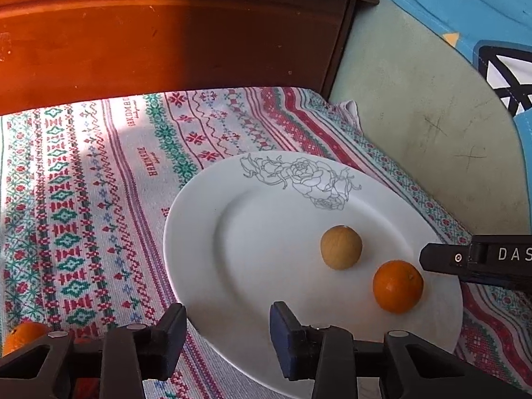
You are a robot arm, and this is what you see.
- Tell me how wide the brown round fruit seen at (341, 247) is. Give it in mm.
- 28 millimeters
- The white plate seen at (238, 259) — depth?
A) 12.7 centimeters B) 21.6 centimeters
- B
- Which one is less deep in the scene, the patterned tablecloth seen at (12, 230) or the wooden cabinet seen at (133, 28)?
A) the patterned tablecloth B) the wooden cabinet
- A
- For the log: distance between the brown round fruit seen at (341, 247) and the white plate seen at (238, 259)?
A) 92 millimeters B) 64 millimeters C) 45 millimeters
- B
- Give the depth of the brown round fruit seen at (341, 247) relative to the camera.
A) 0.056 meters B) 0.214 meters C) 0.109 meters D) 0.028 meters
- B
